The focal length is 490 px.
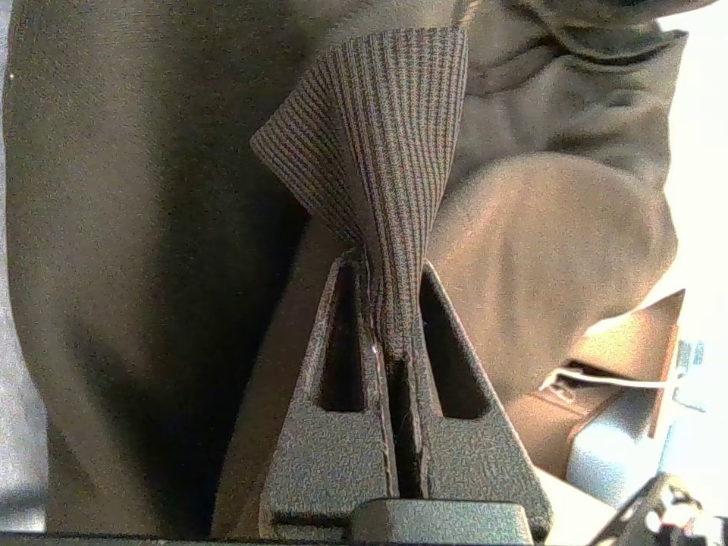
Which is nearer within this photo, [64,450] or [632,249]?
[64,450]

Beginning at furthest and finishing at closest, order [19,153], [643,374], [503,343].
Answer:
[643,374] > [503,343] > [19,153]

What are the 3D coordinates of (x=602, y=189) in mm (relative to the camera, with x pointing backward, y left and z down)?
(-316, -148, -52)

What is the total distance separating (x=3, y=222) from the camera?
15.3cm

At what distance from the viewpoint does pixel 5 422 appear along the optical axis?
0.527 feet

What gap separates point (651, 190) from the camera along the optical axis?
1.154 feet

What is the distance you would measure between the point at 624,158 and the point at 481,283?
17.2cm

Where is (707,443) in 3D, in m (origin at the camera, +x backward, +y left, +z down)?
(-1.351, -0.911, 0.453)

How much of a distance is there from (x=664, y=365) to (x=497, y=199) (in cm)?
124.4

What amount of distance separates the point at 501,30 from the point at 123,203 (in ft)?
0.712

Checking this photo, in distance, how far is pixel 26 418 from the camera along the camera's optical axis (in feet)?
0.540

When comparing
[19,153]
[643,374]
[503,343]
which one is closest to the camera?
[19,153]

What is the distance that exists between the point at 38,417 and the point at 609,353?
1.409 m

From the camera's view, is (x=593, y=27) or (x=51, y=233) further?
(x=593, y=27)

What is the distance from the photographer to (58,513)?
16.8 cm

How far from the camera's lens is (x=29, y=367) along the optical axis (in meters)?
0.155

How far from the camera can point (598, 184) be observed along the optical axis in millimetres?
313

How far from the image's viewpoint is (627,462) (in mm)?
1235

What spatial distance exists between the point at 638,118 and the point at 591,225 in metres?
0.099

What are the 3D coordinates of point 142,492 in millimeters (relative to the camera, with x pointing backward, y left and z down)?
(-169, 78, 78)

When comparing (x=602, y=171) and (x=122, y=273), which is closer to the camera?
(x=122, y=273)

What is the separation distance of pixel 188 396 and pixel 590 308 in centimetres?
27.7

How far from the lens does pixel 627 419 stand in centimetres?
129.2
